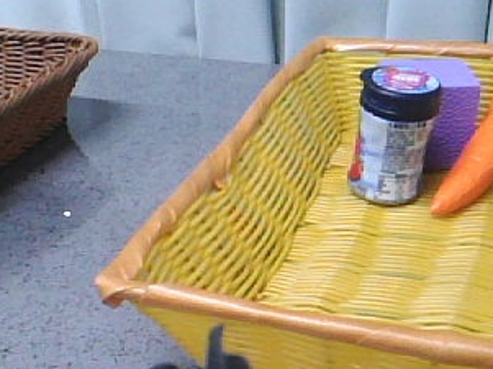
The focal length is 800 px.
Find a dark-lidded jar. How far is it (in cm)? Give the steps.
Location: (400, 97)
Edge pixels: (386, 204), (403, 67)
Apparent size = √((403 − 386)² + (204 − 67)²) = 138 px
Real size ≈ 8.6 cm
Distance = focal length × real size ÷ apparent size = 800 × 8.6 ÷ 138 = 49.9 cm
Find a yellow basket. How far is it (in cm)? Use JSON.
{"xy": [492, 320], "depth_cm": 40.4}
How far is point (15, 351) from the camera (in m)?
0.42
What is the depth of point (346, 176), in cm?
55.5
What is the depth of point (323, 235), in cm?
49.2
